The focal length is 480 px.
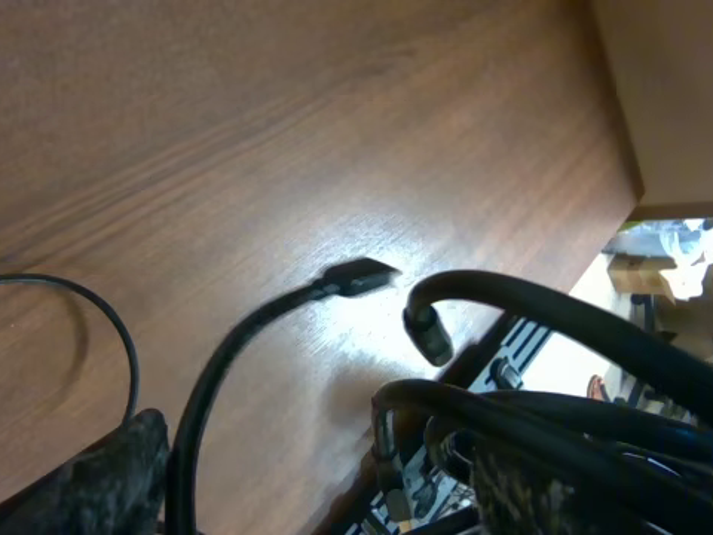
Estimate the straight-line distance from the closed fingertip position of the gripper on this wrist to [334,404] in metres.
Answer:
0.367

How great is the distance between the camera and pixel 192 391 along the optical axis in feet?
1.171

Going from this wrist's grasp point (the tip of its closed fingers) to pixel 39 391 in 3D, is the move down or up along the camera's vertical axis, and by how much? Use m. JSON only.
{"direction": "down", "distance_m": 0.048}

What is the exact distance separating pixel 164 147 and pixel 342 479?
33.4 cm

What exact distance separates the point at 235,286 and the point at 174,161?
10.8cm

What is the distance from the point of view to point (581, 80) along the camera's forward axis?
69.5 centimetres

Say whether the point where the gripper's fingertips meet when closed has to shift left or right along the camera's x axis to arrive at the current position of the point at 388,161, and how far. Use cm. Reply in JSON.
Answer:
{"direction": "right", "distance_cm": 3.7}

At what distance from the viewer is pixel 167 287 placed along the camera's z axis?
0.355 meters

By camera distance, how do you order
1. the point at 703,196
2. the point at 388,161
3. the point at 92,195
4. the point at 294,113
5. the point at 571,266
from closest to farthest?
the point at 92,195
the point at 294,113
the point at 388,161
the point at 571,266
the point at 703,196

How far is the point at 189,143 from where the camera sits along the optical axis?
1.194 ft

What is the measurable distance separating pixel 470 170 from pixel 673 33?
0.385 metres

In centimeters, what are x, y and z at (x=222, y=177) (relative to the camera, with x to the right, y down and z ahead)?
(-10.8, -7.2, 38.0)

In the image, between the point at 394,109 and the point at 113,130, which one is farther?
the point at 394,109

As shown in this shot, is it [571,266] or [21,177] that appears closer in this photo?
[21,177]

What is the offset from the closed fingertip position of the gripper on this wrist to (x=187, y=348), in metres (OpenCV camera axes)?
(-0.125, 0.029, 0.270)

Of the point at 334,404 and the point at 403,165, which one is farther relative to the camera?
the point at 403,165

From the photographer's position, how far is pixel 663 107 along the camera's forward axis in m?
0.733

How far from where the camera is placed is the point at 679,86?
704mm

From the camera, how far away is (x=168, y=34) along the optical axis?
13.92 inches

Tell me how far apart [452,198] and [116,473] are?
50.1 cm

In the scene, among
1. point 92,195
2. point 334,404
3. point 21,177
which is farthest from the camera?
point 334,404

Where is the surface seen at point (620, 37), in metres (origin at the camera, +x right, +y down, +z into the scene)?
(0.382, -0.334, 0.715)

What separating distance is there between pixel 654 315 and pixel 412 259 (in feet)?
9.487

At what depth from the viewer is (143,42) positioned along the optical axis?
1.125 feet

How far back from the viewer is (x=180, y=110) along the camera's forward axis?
36.0cm

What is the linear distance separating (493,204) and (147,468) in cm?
54.8

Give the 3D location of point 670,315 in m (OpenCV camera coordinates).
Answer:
(1.848, 0.285, 2.916)
